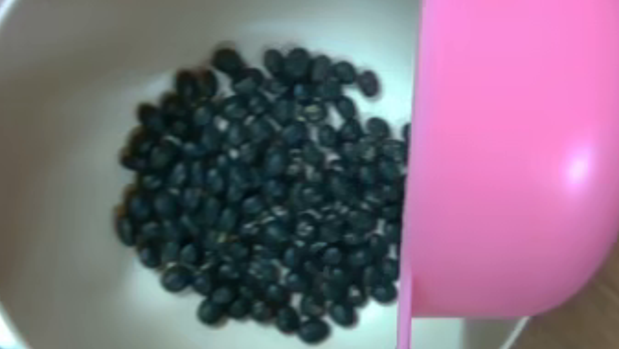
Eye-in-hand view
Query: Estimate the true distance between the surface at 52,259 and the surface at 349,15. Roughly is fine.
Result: 126mm
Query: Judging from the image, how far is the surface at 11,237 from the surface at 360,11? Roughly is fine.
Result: 129mm
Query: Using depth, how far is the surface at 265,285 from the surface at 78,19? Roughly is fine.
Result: 106mm
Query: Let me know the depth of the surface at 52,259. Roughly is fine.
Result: 192mm
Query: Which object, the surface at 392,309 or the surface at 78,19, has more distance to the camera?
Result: the surface at 392,309
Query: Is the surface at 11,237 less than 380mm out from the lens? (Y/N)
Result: Y
